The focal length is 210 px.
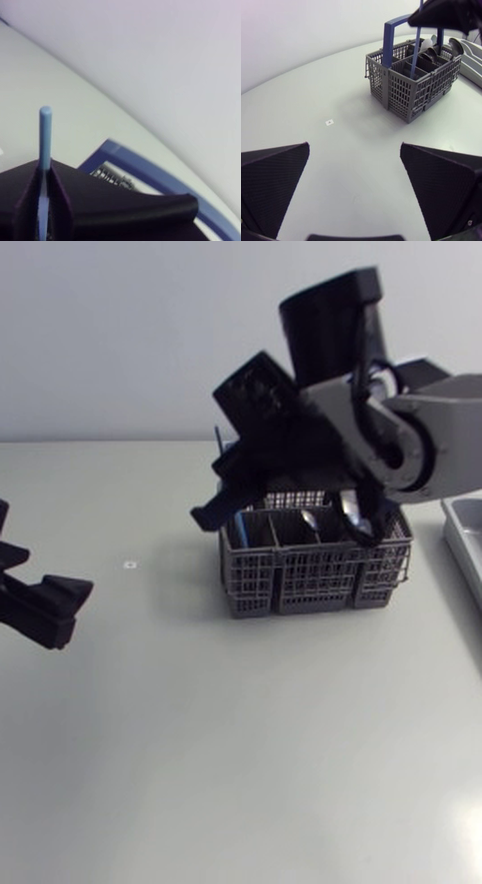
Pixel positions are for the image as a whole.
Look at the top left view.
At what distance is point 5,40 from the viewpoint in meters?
0.603

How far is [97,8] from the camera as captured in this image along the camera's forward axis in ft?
1.813

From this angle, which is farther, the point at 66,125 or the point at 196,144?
the point at 196,144

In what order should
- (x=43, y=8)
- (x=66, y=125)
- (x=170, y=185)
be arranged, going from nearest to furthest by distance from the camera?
(x=170, y=185)
(x=66, y=125)
(x=43, y=8)

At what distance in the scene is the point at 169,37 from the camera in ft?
1.674

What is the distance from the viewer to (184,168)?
57.5 cm

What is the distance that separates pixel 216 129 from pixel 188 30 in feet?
0.856

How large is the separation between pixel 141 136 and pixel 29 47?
1.520 feet

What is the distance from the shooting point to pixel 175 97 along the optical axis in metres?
0.562

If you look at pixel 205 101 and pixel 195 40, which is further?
pixel 205 101

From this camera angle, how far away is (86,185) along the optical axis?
66 millimetres

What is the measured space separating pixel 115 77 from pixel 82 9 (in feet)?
0.744

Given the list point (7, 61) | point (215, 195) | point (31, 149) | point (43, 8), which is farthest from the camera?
point (43, 8)

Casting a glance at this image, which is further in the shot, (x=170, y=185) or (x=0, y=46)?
(x=0, y=46)

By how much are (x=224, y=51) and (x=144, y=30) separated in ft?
0.714

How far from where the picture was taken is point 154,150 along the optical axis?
1.838ft

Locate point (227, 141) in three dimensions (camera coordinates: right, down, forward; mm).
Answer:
(302, 58, 536)

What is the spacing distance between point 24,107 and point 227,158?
1.817 ft

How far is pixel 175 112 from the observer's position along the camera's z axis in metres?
0.576

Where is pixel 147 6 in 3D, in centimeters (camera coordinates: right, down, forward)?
(9.0, -28.8, 49.9)

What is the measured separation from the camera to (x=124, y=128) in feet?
1.837

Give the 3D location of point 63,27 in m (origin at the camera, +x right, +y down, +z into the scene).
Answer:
(-0.169, -0.298, 0.619)

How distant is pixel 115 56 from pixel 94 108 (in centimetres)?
16.1
